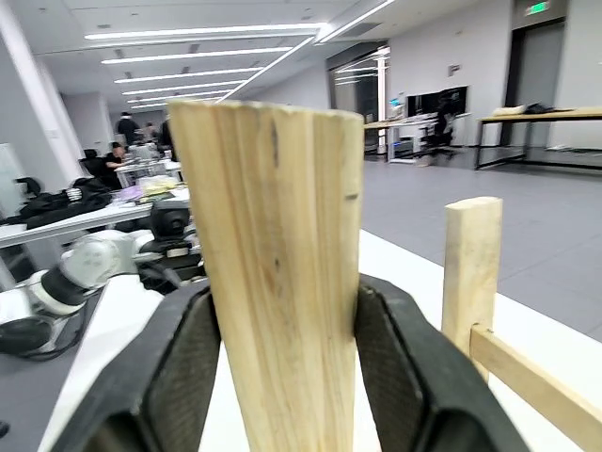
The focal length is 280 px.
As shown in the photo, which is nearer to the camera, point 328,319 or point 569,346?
point 328,319

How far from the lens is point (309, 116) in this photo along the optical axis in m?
0.061

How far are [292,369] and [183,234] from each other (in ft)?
0.893

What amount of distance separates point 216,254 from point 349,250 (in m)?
0.035

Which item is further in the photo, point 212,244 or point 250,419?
point 250,419

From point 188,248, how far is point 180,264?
0.070 feet

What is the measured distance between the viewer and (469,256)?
21.0cm

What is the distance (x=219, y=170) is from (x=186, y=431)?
0.058 metres

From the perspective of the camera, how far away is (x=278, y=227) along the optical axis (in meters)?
0.068

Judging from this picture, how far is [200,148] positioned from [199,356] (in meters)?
0.051

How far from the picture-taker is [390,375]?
65 millimetres

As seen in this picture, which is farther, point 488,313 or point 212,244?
point 488,313

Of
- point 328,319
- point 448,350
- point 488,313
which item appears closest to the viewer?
point 448,350

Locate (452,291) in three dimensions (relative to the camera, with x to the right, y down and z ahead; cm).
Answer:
(12.0, 3.0, 21.7)

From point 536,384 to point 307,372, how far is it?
0.188 meters

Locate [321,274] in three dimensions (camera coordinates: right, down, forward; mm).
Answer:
(7, 6, 75)

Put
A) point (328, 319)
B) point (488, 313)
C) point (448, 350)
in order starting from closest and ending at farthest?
point (448, 350) < point (328, 319) < point (488, 313)

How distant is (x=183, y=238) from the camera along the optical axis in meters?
0.318

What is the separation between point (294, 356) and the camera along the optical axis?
0.082 m

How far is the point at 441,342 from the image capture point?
0.198 ft

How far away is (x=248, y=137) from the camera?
0.199 feet

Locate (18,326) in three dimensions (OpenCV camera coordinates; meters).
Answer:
(-0.350, 0.094, 0.356)

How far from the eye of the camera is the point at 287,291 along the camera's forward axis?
7.4 centimetres
